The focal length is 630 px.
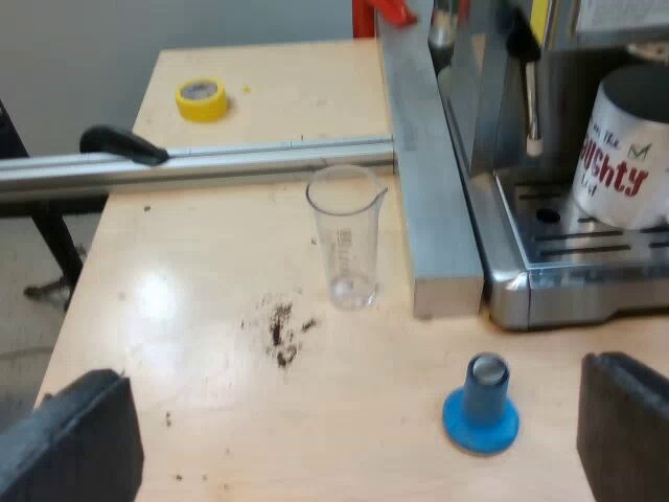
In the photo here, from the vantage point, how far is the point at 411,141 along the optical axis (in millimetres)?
578

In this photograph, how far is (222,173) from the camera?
624 millimetres

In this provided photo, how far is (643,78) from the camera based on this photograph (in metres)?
0.442

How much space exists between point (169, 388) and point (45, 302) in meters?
1.269

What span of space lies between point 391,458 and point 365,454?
1.7cm

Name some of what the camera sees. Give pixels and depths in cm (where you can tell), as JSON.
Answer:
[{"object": "measuring glass", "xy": [345, 235]}, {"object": "espresso machine", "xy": [502, 225], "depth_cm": 49.3}, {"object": "white mug", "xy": [627, 146], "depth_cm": 43.0}]

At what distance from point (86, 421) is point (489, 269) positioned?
15.66 inches

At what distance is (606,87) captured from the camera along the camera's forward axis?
43.9cm

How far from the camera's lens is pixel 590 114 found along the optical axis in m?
0.495

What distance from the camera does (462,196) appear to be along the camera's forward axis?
52.4 cm

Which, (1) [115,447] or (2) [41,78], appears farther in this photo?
(2) [41,78]

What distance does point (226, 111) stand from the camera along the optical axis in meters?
0.716

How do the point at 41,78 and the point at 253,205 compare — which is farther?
the point at 41,78

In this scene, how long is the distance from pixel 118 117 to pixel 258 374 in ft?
2.619

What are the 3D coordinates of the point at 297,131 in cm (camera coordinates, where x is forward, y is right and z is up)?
(68.2, -4.9, 14.6)

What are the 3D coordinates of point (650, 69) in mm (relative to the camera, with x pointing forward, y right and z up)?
(449, 216, 139)

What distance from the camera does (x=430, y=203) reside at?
52.0 centimetres

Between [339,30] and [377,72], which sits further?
[339,30]
